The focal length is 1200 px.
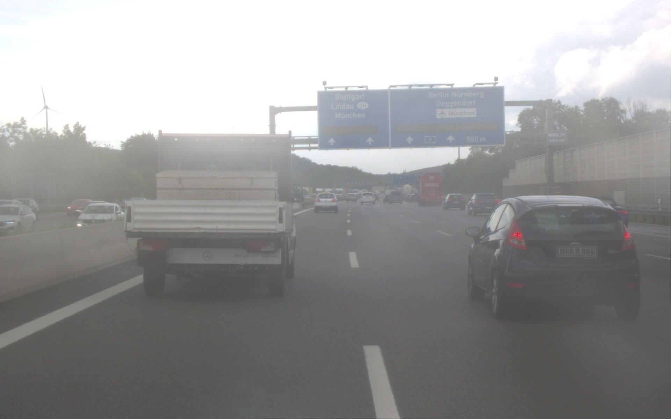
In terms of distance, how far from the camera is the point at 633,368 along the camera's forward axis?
10409 millimetres

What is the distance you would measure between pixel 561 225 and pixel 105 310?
5627mm

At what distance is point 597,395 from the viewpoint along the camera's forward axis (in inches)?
360

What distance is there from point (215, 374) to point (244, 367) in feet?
1.03

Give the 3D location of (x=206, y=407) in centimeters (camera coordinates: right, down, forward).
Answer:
(-90, 143, 850)

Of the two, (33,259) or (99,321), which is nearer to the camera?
(99,321)

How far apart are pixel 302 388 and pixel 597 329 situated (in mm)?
5280

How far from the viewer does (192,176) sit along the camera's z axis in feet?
52.3

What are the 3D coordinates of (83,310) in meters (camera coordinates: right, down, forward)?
(-3.18, 1.33, 15.20)

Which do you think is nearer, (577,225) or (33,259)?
(577,225)

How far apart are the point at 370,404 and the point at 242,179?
7524 millimetres

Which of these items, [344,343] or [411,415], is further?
[344,343]

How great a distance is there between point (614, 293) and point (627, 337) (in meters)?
0.81

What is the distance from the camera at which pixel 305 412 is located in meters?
8.38

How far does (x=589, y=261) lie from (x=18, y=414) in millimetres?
6241

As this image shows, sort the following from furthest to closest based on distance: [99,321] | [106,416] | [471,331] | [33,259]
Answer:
[33,259] → [99,321] → [471,331] → [106,416]

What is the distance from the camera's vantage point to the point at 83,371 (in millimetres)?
10137

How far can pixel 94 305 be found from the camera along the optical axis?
624 inches

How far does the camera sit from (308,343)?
12.3 m

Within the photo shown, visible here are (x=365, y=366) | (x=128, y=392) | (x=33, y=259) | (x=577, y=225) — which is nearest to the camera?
(x=128, y=392)

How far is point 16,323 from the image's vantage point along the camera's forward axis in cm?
1380

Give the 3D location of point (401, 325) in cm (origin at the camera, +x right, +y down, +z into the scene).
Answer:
(79, 139, 1394)

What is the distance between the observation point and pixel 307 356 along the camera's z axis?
1115cm
